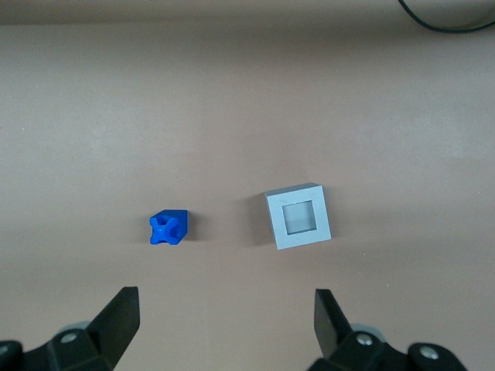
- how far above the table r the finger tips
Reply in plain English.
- To bring its tips level with the table, the hand must descend 0.408 metres.
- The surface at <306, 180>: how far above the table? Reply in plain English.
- The surface at <306, 180> is 0.000 metres above the table.
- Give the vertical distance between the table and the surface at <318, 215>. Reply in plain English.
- Relative to the table, the height of the surface at <318, 215> is 0.078 metres.
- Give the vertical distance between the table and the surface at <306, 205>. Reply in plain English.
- Relative to the table, the height of the surface at <306, 205> is 0.071 metres.
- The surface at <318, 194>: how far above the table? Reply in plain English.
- Measured up from the table, the surface at <318, 194> is at 0.078 metres.
